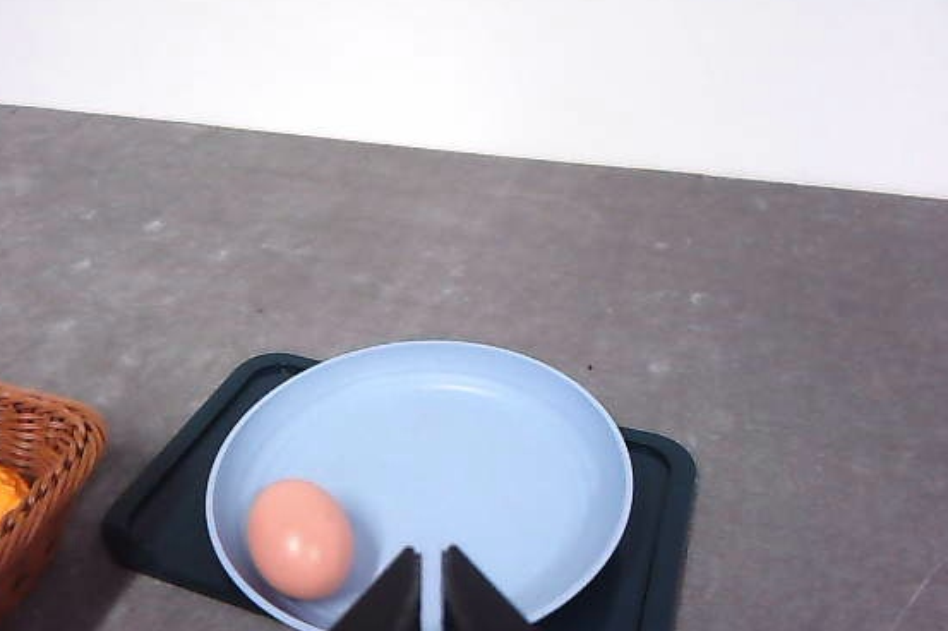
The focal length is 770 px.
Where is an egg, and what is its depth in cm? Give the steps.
Pixel: (299, 537)
Edge pixels: (300, 480), (300, 599)
Size in the image = 599 − 480 = 119 px
Real size ≈ 5.0 cm
Depth = focal length × real size ÷ size in the image = 770 × 5.0 ÷ 119 = 32.4 cm
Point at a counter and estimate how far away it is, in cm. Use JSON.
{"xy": [756, 300], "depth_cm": 52.2}
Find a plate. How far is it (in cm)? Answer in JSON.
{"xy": [465, 455], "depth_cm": 40.3}
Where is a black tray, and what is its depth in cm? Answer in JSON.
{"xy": [645, 575], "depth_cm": 34.9}
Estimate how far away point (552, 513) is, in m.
0.370
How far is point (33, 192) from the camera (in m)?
0.686
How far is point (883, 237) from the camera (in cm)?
57.9
